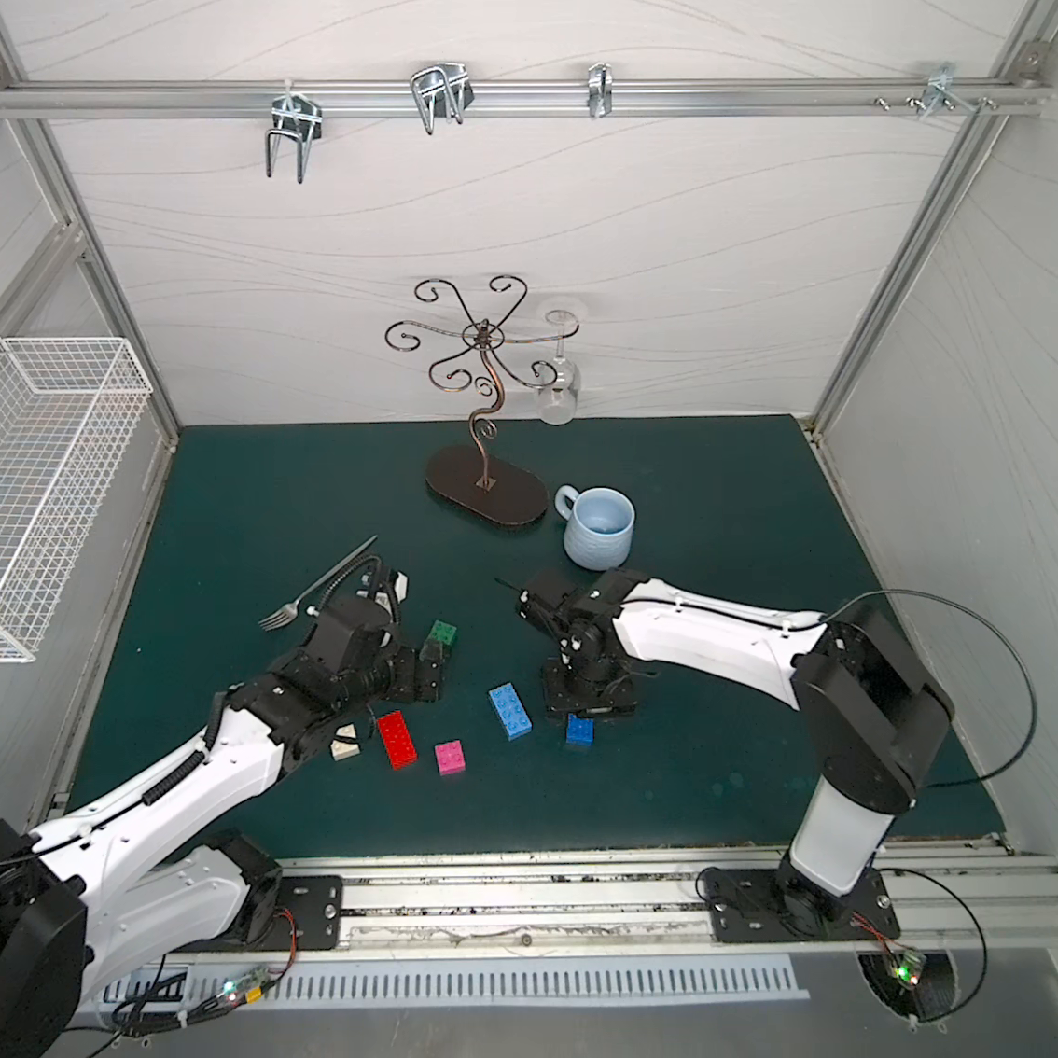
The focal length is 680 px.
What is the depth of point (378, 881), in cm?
78.8
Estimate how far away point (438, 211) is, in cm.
93.9
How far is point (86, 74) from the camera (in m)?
0.814
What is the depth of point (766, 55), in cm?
82.3
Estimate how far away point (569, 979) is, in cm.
71.7
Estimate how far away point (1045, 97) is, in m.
0.807
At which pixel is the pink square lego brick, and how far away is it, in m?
(450, 756), 0.850 m
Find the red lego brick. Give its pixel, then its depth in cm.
(402, 752), 85.1 cm
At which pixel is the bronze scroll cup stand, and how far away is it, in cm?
(475, 485), 113.0 cm
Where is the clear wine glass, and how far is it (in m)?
(558, 390), 1.005 m
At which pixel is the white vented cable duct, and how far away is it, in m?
(188, 986), 0.714 m
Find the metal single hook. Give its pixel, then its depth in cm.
(599, 97), 79.7 cm
